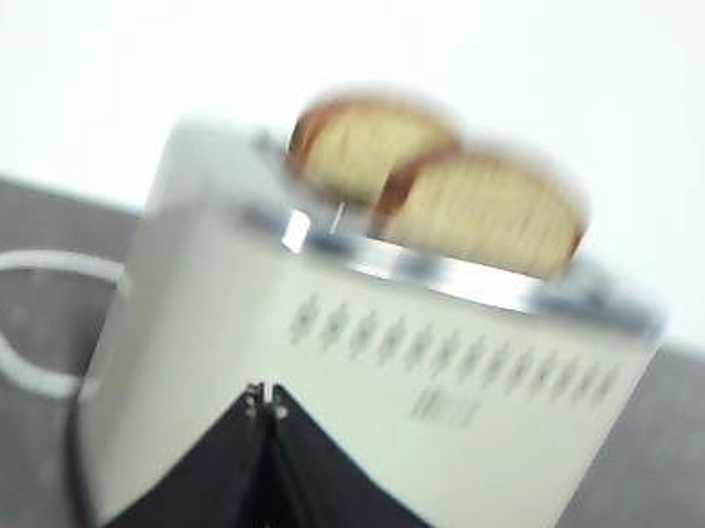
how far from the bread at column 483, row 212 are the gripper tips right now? 25.8 centimeters
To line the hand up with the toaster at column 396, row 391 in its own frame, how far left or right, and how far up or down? right by 5.6 centimeters, down by 10.9 centimeters
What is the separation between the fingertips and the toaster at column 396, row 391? 22.8 centimeters
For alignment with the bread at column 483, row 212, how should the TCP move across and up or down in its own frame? right by 9.8 centimeters, down by 4.3 centimeters
